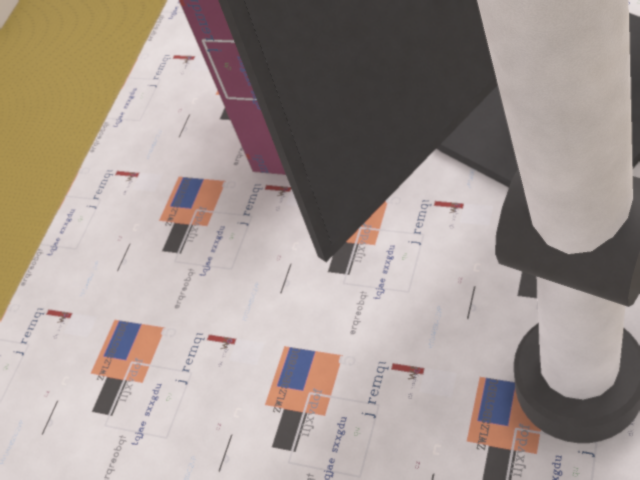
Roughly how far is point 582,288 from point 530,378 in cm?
15.8

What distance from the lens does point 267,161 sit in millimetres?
815

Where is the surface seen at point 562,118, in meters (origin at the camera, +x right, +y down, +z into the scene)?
(0.093, -0.047, 0.352)

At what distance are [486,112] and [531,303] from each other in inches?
7.59

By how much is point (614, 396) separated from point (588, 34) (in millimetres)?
359

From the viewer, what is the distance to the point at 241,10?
45.0cm

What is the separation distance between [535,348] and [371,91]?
217 mm

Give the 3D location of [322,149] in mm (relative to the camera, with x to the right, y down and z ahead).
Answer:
(2, -55, 556)

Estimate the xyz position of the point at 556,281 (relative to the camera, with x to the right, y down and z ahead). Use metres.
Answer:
(0.127, 0.022, 0.492)

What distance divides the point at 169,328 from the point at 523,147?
439mm

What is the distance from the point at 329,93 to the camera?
21.03 inches

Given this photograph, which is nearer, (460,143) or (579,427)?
(579,427)

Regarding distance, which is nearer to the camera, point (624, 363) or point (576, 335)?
point (576, 335)

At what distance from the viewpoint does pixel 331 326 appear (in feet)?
2.377

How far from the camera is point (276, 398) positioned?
2.291 ft

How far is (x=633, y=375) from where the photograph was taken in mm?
611

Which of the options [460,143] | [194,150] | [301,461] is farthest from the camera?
[194,150]

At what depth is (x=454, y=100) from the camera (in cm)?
64.5

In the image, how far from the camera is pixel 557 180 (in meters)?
0.398

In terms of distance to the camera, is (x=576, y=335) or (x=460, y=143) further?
(x=460, y=143)

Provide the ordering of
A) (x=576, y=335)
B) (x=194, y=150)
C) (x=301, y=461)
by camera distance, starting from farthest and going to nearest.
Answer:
(x=194, y=150) > (x=301, y=461) > (x=576, y=335)

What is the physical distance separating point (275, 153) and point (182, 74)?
7.52 inches

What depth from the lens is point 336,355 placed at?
70.9cm
